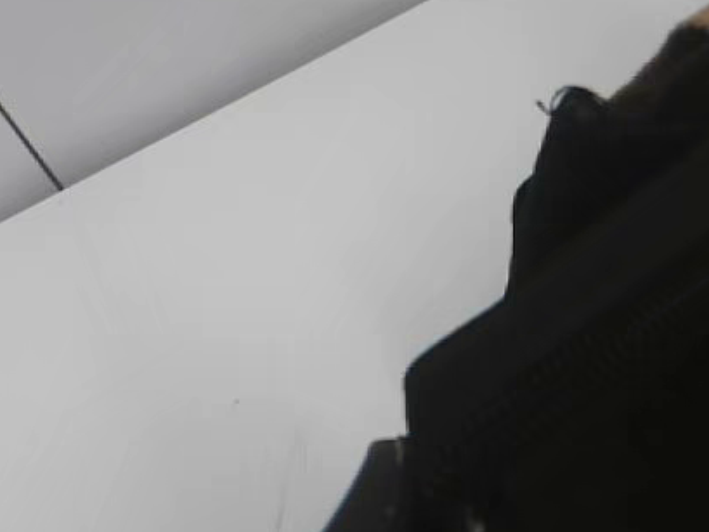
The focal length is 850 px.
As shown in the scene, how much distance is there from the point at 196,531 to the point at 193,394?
0.063 meters

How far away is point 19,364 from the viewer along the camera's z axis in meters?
0.411

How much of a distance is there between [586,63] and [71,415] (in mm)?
315

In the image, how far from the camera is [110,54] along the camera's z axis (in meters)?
0.458

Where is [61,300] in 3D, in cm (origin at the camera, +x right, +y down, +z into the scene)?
(-14.3, 1.7, 43.1)

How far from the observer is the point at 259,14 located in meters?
0.479

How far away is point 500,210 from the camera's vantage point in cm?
40.6

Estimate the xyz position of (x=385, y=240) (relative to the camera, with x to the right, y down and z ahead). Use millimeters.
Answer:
(15, -13, 410)

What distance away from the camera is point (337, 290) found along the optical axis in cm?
39.6

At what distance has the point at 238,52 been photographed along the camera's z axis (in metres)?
0.488

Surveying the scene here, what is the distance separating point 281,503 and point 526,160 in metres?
0.206

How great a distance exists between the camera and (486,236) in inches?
15.68

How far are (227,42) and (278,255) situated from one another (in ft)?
0.461

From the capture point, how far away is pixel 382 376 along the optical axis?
1.186 ft

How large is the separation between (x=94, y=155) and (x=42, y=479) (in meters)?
0.195

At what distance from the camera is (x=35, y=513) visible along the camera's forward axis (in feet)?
1.169

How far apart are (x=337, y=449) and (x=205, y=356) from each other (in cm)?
8.1

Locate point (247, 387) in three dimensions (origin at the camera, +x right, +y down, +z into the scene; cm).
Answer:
(-4.6, 5.2, 37.0)
